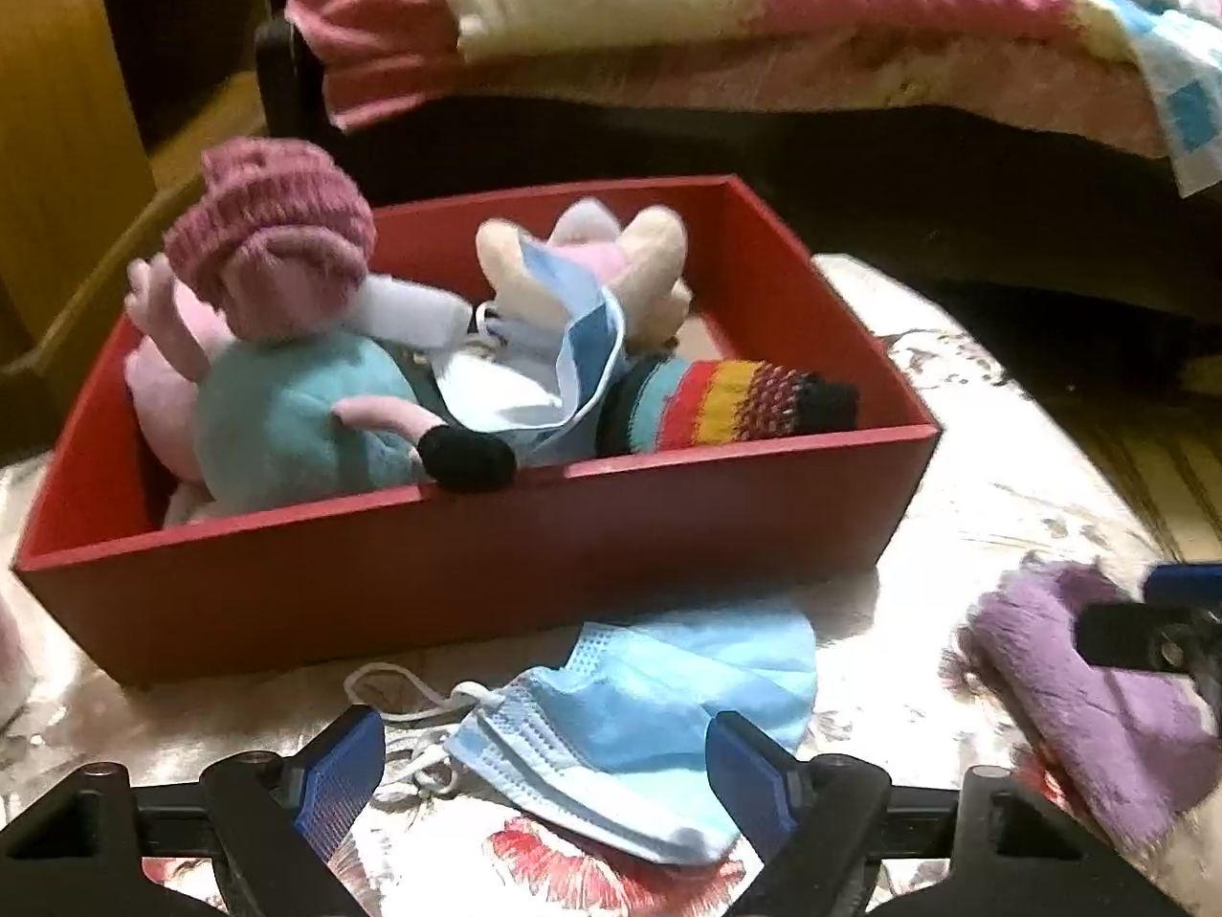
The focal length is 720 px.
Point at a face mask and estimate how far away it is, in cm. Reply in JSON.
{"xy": [596, 745], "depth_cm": 19.5}
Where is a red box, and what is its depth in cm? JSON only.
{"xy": [399, 568], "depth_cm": 19.6}
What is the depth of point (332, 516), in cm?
17.7
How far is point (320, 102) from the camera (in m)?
0.37
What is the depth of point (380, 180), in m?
0.42
